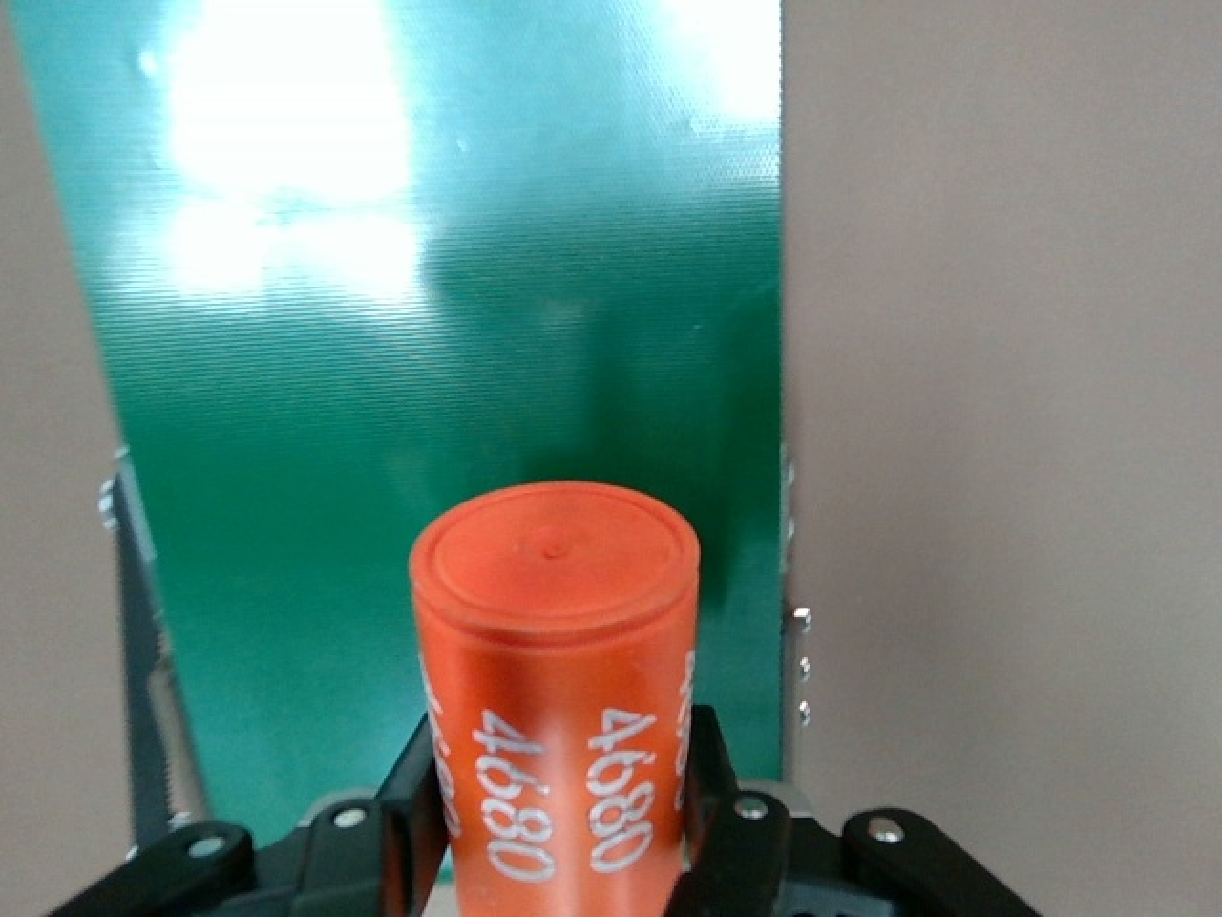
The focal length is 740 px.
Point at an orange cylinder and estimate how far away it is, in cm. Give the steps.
Pixel: (554, 591)
Edges: (428, 699), (690, 699)
Apparent size = 690 - 428 = 262 px
Real size ~ 4.1 cm
Distance from the camera = focal length * real size / apparent size = 740 * 4.1 / 262 = 11.6 cm
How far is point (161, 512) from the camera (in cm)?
16.9
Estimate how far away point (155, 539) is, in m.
0.171
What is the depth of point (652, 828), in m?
0.122
